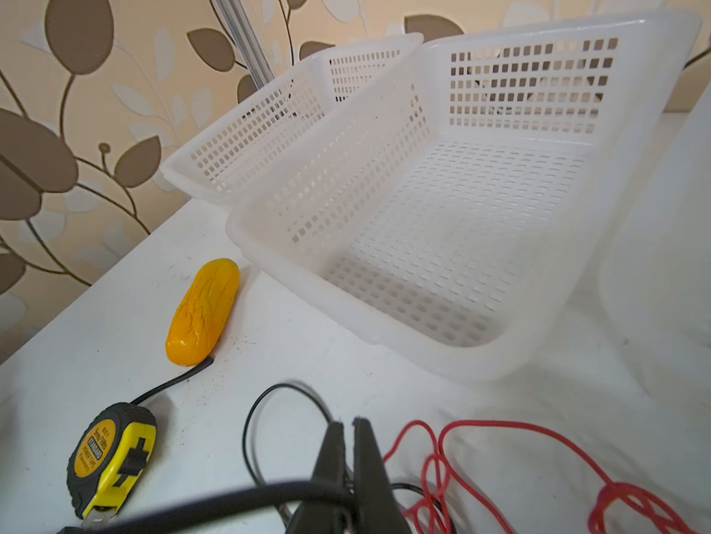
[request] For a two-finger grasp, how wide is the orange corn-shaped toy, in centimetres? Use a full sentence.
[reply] The orange corn-shaped toy is approximately 5.0 cm in width.
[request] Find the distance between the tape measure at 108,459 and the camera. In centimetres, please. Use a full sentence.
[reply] From the lens, the tape measure at 108,459 is about 24.6 cm away.
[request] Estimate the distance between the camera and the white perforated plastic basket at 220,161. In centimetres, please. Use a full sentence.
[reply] The depth of the white perforated plastic basket at 220,161 is 50.2 cm.
